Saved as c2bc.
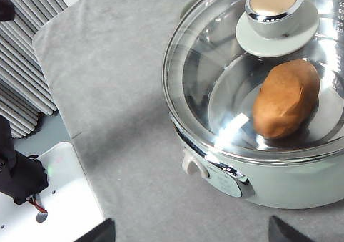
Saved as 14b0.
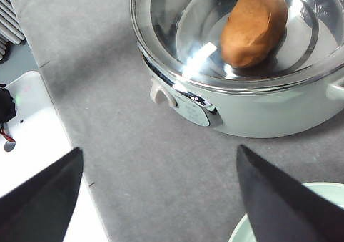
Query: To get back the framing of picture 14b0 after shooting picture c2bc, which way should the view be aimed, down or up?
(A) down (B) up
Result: (A)
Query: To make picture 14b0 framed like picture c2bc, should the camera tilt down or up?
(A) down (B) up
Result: (B)
